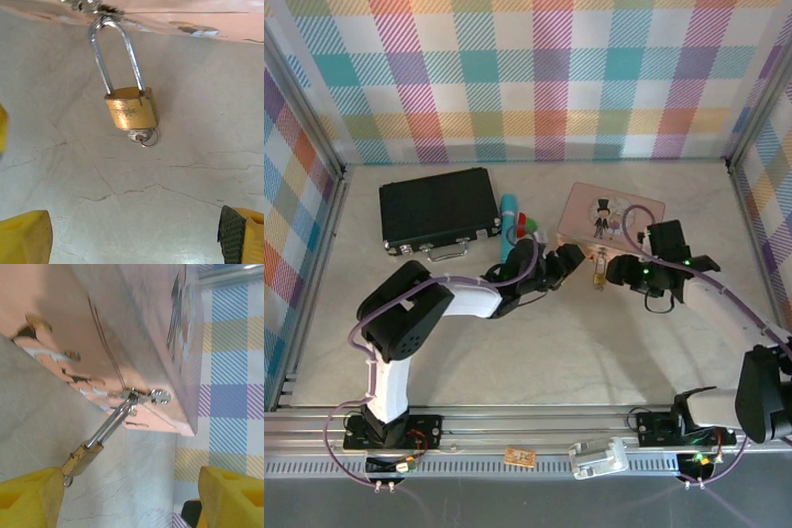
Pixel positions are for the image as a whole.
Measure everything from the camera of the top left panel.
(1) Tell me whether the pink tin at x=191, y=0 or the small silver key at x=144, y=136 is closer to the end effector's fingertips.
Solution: pink tin
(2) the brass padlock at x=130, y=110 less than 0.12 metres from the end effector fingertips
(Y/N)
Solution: Y
